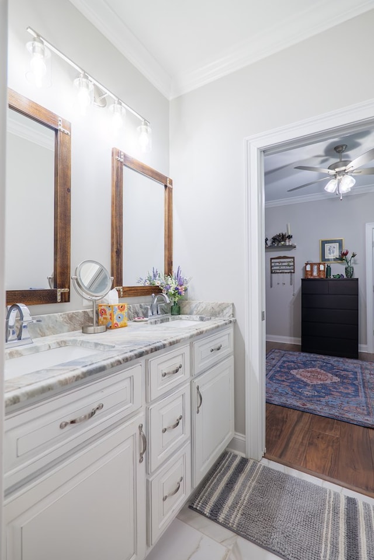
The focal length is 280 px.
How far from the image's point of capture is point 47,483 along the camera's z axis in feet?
2.38

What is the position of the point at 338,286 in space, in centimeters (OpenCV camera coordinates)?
(227, 9, 413)

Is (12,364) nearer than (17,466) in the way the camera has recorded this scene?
No

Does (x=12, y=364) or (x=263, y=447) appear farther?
(x=263, y=447)

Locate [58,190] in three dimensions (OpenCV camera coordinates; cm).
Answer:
(-66, -46, 141)

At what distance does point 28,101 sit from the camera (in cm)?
128

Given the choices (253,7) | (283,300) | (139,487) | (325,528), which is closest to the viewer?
(139,487)

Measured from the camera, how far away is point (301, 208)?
482 centimetres

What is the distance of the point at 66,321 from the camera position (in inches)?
55.9

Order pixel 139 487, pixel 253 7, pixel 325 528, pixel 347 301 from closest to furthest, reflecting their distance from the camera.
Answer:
1. pixel 139 487
2. pixel 325 528
3. pixel 253 7
4. pixel 347 301

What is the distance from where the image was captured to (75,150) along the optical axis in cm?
151

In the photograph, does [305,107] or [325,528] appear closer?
[325,528]

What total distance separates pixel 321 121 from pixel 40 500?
6.97 ft

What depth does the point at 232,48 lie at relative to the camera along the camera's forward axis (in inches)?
73.6

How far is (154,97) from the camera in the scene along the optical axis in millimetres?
2107

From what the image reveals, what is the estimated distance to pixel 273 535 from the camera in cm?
127

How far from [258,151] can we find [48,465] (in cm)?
195

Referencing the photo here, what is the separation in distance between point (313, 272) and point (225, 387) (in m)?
3.52

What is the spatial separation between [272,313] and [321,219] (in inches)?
72.6

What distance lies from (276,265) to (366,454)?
11.6ft

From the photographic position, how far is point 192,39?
1.80m

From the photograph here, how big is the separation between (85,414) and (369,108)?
6.54 feet

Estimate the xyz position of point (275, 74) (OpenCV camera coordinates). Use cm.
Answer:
(58, -135, 180)
